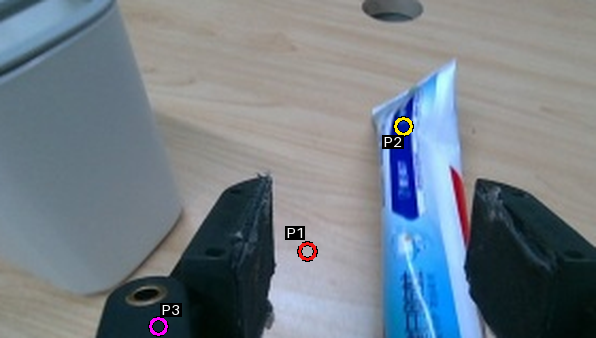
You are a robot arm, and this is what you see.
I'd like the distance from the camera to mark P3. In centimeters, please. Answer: 6.4 centimetres
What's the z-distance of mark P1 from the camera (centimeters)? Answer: 21.7 centimetres
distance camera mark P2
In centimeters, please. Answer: 22.2 centimetres
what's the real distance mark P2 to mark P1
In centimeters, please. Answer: 7.6 centimetres
